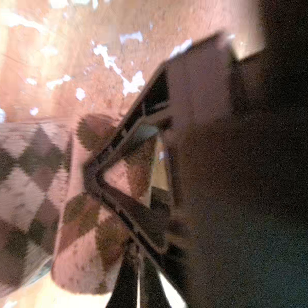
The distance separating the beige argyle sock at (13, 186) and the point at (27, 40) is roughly 8.4 centimeters.
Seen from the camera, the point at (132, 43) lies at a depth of 10.8 centimeters.
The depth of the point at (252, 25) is 12.6 centimeters.
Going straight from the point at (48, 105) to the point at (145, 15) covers 8.2 centimeters.
